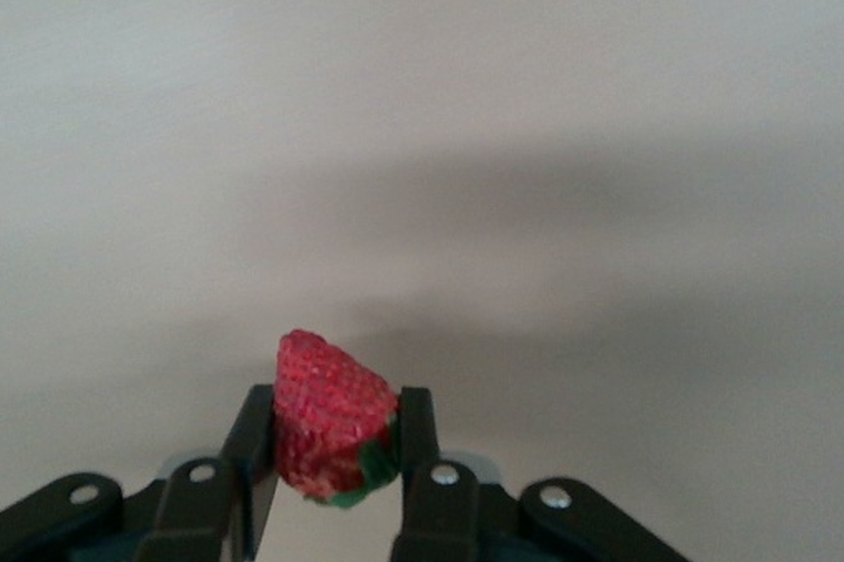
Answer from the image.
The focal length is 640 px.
(1) Estimate the small red strawberry's real width, not how big it looks in the image. Report lengths in inches.
Solution: 1.1 in
